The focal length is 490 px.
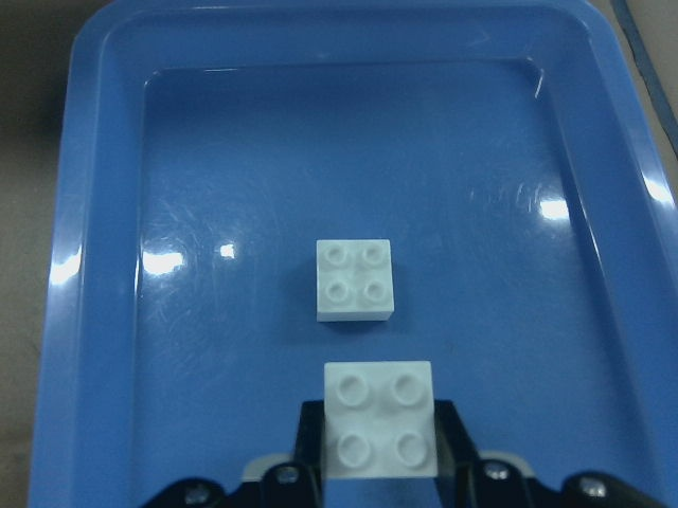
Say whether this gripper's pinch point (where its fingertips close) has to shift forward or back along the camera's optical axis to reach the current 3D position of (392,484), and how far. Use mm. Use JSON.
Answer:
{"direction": "forward", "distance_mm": 38}

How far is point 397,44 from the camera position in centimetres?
26.1

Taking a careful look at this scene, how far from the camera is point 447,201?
0.243m

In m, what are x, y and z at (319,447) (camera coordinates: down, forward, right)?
(0.049, 0.122, -0.006)

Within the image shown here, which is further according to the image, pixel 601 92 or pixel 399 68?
pixel 399 68

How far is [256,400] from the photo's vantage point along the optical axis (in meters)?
0.206

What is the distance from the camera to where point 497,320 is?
0.734 feet

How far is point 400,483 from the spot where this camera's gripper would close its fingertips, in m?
0.053

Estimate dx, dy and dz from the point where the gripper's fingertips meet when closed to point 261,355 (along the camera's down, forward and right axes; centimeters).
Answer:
(-1.5, 5.2, -4.7)

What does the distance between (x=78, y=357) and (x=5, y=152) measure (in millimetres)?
123

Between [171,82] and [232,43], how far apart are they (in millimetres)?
38

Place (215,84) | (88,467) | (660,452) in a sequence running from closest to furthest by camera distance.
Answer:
(88,467) → (660,452) → (215,84)

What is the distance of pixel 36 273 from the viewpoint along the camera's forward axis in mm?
218

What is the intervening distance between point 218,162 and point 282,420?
0.415 ft

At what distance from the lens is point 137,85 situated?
0.818 feet

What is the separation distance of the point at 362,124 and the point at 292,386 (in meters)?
0.136

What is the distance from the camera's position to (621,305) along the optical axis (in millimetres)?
225

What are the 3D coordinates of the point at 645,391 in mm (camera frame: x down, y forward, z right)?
(61, 212, 131)

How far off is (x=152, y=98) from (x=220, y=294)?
112 millimetres

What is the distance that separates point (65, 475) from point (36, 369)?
0.188ft

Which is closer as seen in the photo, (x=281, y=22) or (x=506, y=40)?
(x=281, y=22)

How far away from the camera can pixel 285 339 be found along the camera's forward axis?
0.705 feet

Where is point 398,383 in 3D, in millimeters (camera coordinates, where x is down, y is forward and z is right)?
(39, 144, 16)

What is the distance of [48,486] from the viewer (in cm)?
16.5

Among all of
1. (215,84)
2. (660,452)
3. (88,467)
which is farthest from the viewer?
(215,84)

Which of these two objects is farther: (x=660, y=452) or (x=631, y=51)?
(x=631, y=51)

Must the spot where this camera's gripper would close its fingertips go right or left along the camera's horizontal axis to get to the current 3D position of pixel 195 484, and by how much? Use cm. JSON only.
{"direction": "left", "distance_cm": 4.3}
